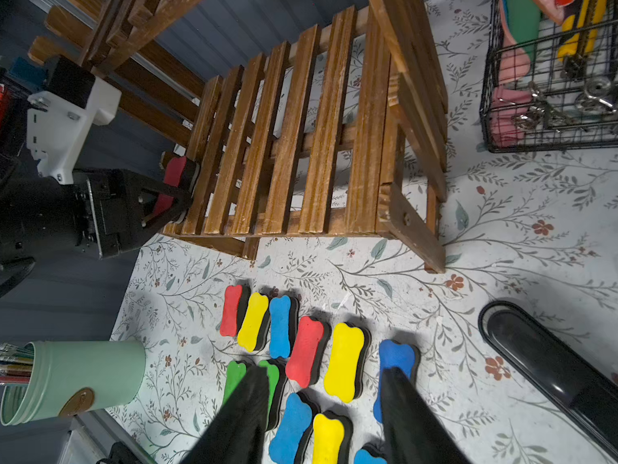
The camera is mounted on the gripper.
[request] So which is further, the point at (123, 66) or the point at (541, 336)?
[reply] I think the point at (123, 66).
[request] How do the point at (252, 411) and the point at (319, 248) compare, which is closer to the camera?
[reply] The point at (252, 411) is in front.
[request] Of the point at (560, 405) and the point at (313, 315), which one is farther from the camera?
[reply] The point at (313, 315) is further away.
